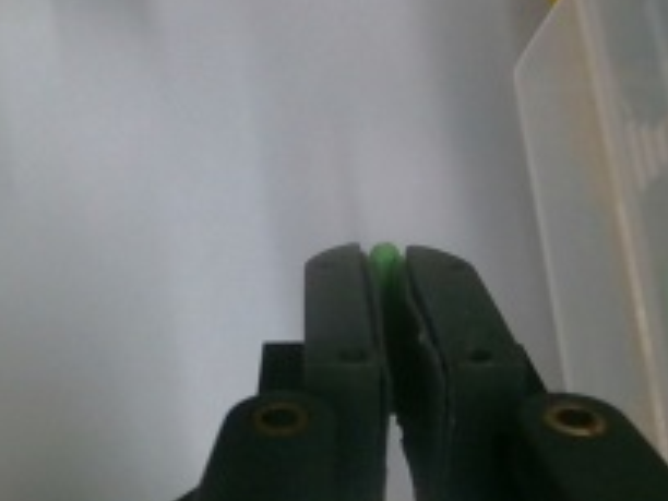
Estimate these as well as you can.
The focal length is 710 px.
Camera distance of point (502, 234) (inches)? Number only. 12.7
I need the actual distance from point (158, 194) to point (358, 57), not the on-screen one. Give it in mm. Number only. 113
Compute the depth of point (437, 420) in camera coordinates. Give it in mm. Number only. 79
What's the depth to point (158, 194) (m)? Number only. 0.305
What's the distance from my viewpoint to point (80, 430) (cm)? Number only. 27.8
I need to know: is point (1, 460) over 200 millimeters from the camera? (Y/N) Y
